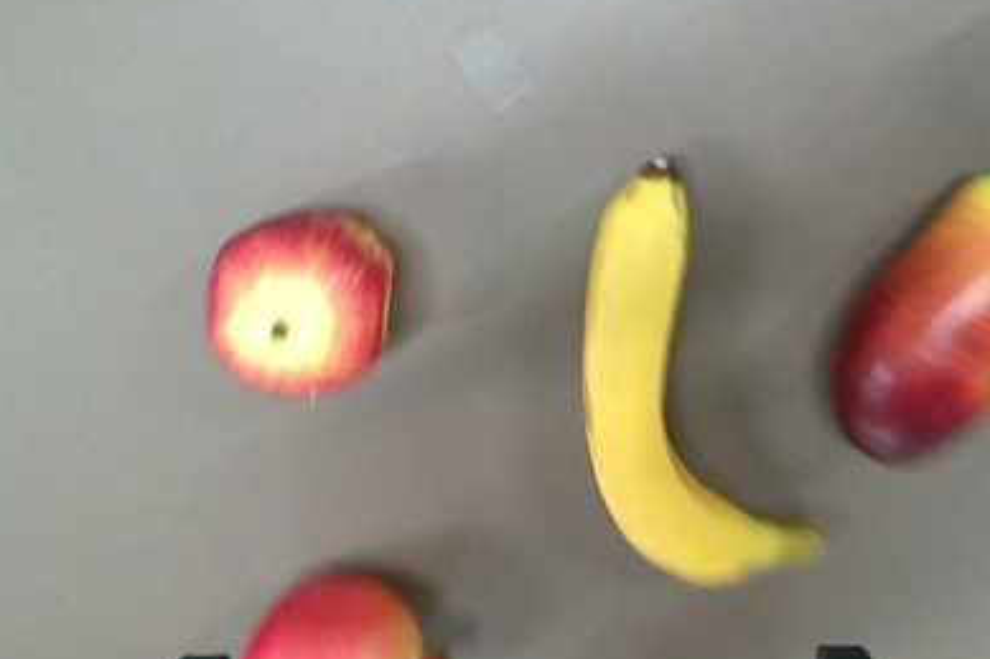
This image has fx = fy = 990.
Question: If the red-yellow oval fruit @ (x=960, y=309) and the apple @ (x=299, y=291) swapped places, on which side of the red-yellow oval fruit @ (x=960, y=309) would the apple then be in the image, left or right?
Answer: Right.

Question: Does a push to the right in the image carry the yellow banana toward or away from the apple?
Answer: Away from.

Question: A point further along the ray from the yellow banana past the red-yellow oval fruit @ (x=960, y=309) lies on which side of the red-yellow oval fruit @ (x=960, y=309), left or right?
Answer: Right.

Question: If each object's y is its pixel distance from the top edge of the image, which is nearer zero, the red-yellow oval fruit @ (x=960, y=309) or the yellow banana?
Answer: The red-yellow oval fruit.

